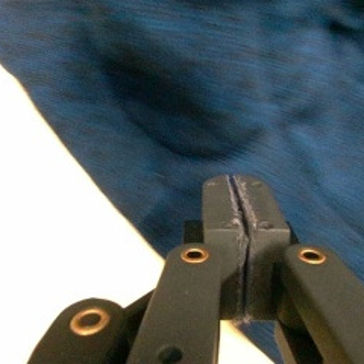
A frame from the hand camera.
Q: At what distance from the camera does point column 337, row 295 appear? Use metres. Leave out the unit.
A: 0.059
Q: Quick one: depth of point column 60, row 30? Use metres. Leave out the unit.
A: 0.144
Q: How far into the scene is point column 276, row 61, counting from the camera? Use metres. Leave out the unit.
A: 0.146
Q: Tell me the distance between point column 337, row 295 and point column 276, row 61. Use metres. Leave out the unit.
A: 0.116
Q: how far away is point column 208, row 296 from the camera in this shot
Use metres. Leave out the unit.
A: 0.060
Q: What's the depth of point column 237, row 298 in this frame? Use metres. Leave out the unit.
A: 0.081
